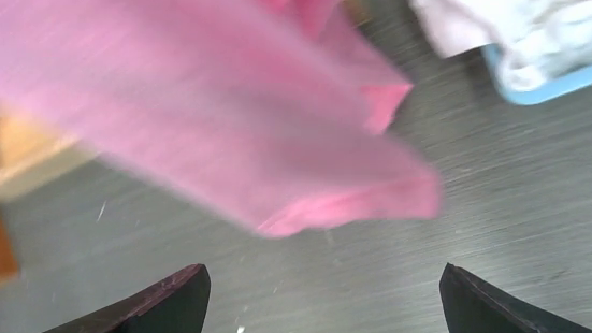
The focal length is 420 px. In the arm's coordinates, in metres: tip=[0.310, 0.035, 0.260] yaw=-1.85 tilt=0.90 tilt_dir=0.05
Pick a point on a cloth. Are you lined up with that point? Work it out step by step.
Cloth: at (558, 16)
Going straight down, the gripper lands at: (432, 233)
Error right in the picture ≈ 0.090 m
Error up in the picture ≈ 0.141 m
Picture right, in the arm's axes = (cos(yaw), sin(yaw)) = (cos(-1.85), sin(-1.85)) = (-0.276, -0.961)
Picture up, in the arm's axes = (-sin(yaw), cos(yaw)) = (0.961, -0.276)
Move = error right × picture right + error up × picture up = 0.090 × (-0.276, -0.961) + 0.141 × (0.961, -0.276) = (0.111, -0.125) m
Target = tip + move = (0.310, 0.035) + (0.111, -0.125) = (0.421, -0.090) m
Distance to move = √(0.111² + (-0.125)²) = 0.167 m
Lined up (within 0.02 m)? 0.167 ≥ 0.02, so no
